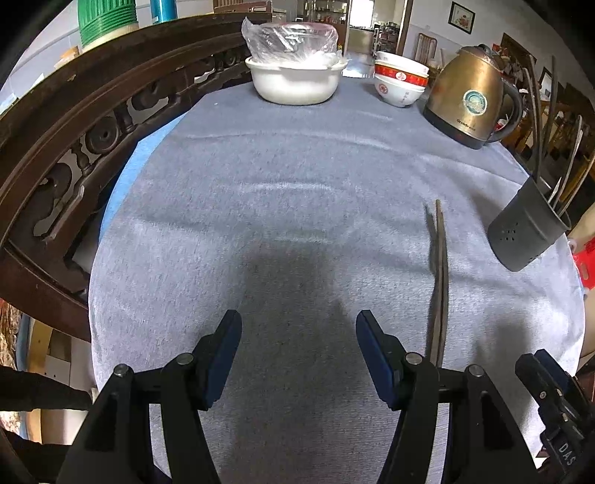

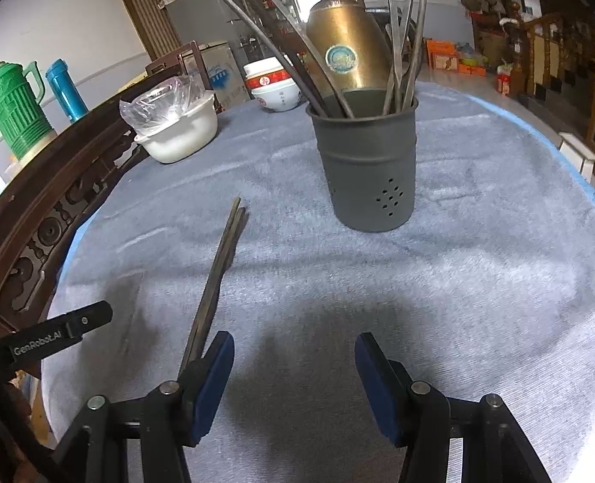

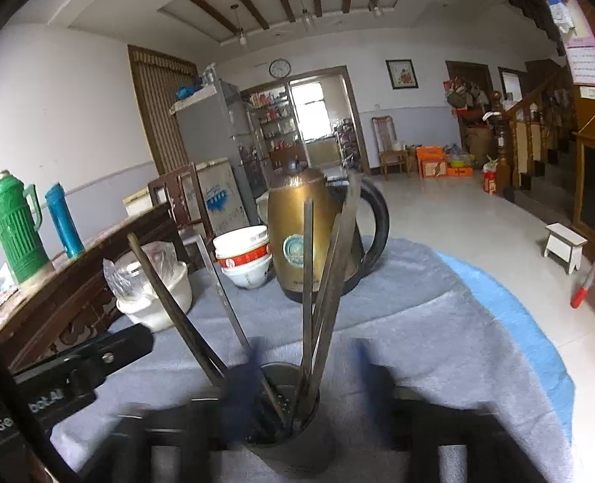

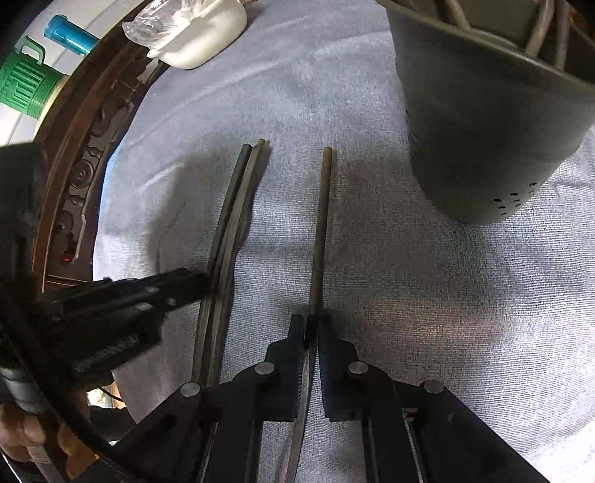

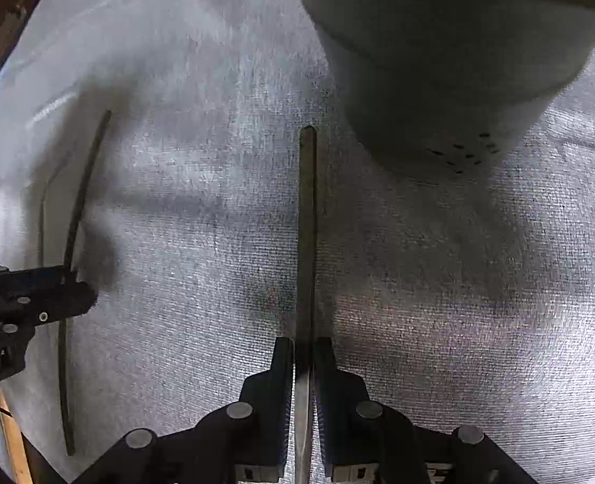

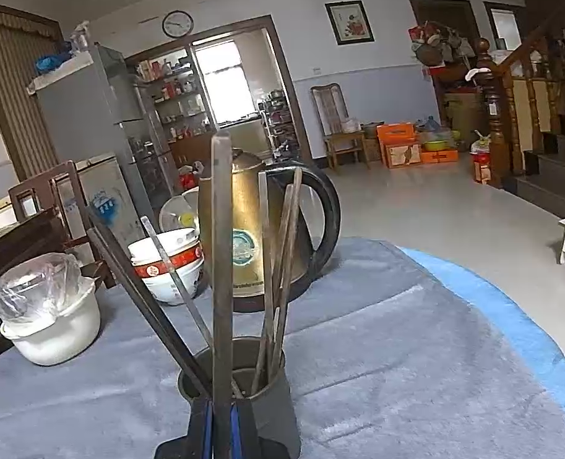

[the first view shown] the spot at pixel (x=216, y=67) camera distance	0.39 meters.
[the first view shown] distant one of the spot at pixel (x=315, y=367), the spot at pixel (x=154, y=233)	The spot at pixel (x=154, y=233).
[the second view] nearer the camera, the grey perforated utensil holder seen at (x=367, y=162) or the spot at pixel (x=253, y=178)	The grey perforated utensil holder seen at (x=367, y=162).
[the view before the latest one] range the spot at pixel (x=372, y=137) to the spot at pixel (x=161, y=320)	0.11 meters.
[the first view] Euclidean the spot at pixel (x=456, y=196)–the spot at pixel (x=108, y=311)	0.40 meters.
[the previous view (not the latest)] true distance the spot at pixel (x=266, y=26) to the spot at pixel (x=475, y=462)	0.18 meters.
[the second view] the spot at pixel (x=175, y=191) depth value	0.36 meters.
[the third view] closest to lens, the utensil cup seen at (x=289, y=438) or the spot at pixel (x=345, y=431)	The utensil cup seen at (x=289, y=438).
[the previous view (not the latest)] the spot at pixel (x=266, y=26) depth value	0.14 meters.
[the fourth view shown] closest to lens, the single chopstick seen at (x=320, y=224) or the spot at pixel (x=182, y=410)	The spot at pixel (x=182, y=410).
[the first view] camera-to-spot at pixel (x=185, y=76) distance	0.30 meters.
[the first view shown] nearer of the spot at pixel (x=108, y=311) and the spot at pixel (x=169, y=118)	The spot at pixel (x=108, y=311).
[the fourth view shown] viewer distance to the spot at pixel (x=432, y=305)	0.10 meters.
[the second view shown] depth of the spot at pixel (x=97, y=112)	0.43 meters.
